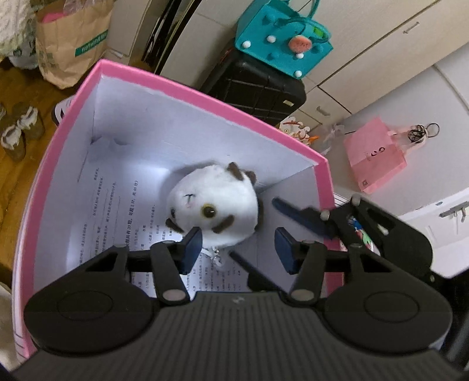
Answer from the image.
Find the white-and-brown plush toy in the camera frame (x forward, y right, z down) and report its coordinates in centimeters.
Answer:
15.4, -1.4, 1.2
